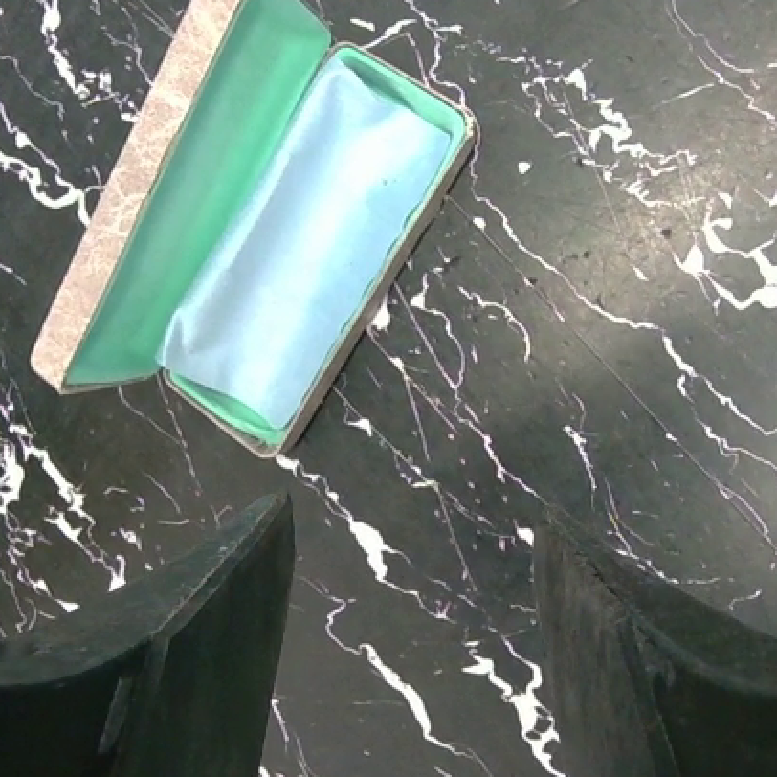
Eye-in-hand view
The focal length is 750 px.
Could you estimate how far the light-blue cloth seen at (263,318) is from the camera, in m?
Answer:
0.315 meters.
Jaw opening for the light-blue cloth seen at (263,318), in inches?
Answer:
2.2 inches.
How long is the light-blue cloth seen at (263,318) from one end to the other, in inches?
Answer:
5.5 inches.
